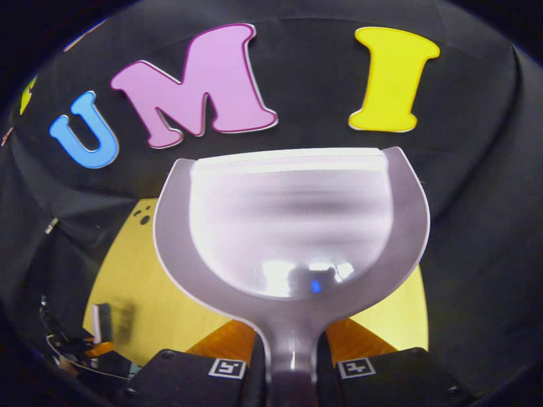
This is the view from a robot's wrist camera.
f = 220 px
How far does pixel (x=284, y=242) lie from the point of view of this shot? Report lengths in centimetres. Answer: 16 centimetres.
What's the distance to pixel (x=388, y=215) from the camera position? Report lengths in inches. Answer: 6 inches.
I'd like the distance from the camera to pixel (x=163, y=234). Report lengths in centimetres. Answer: 14 centimetres.
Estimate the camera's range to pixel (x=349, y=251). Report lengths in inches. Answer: 6 inches.
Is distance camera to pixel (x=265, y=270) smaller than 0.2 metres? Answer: Yep.
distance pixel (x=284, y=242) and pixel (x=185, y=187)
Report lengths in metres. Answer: 0.11 metres.
